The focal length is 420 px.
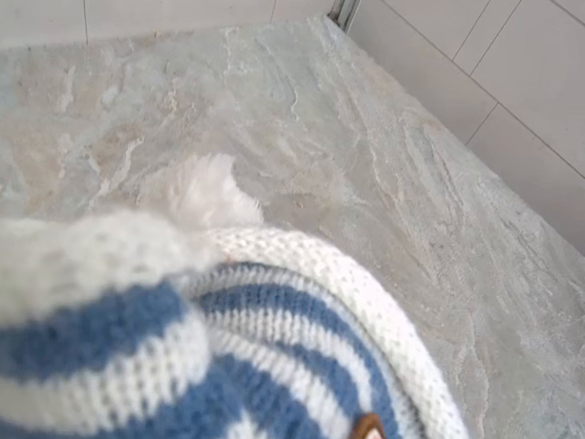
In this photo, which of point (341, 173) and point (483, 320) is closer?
point (483, 320)

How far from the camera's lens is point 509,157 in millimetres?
710

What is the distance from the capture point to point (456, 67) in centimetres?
74.0

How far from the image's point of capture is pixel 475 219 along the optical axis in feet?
1.886

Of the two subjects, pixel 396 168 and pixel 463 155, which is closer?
pixel 396 168

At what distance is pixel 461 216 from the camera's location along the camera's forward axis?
0.569 metres

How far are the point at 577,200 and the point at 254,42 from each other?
0.517 metres

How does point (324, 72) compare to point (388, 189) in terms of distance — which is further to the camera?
point (324, 72)

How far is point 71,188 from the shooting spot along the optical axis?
0.387 m

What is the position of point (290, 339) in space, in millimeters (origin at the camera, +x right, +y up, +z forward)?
(-1, -21, 74)

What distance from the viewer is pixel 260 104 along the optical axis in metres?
0.573

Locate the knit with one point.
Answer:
[203, 396]

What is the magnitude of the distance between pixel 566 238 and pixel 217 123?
544mm

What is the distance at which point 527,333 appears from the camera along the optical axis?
0.473m

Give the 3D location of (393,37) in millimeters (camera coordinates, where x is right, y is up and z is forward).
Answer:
(167, 279, 802)

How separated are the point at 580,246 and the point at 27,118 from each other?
0.745 meters

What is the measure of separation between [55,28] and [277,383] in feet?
1.927

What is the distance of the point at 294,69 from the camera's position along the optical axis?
0.659 m
